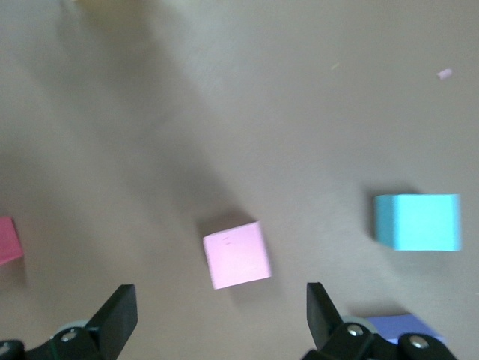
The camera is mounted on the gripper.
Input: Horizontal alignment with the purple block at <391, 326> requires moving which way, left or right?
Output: right
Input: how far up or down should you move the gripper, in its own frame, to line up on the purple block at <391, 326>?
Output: down: 122 millimetres
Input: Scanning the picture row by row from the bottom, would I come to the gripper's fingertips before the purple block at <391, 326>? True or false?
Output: false
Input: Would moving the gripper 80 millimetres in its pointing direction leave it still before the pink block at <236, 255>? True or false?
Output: true
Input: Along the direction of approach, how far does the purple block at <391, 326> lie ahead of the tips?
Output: 145 millimetres
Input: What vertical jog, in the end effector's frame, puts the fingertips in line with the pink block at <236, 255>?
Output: down: 41 millimetres
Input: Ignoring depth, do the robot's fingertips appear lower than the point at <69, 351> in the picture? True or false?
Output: false
